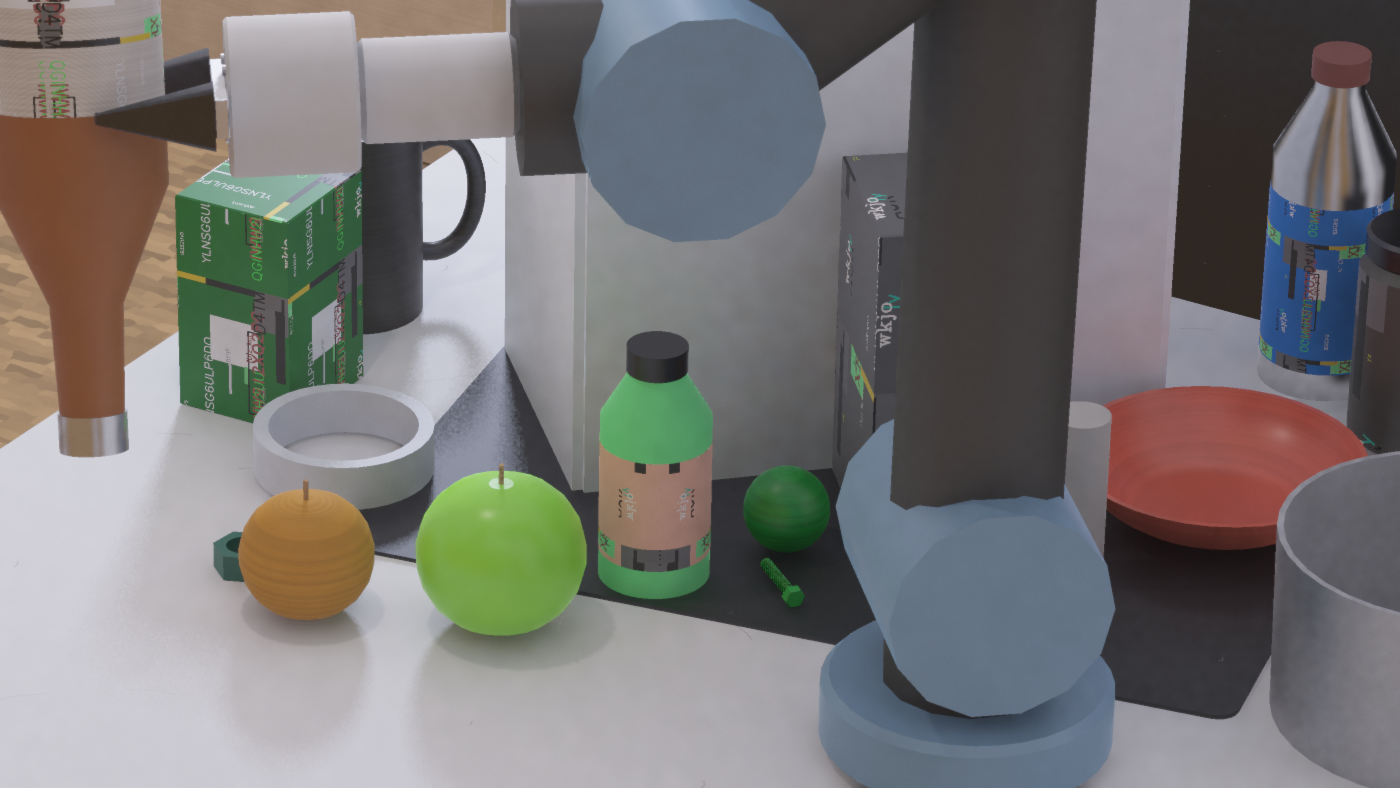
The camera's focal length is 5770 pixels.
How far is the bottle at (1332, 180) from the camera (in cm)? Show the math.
True size ≈ 19.1 cm
Edges: (1315, 400), (1343, 41)
Size in the image = √((1343 − 1315)² + (400 − 41)²) = 360 px
Depth = focal length × true size / size in the image = 5770 × 19.1 / 360 = 306.1 cm
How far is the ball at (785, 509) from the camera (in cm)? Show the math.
True size ≈ 4.2 cm
Edges: (756, 539), (817, 478)
Size in the image = √((817 − 756)² + (539 − 478)²) = 86 px
Depth = focal length × true size / size in the image = 5770 × 4.2 / 86 = 281.8 cm
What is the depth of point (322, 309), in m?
2.95
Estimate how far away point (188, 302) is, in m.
2.95
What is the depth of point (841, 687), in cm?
265.9
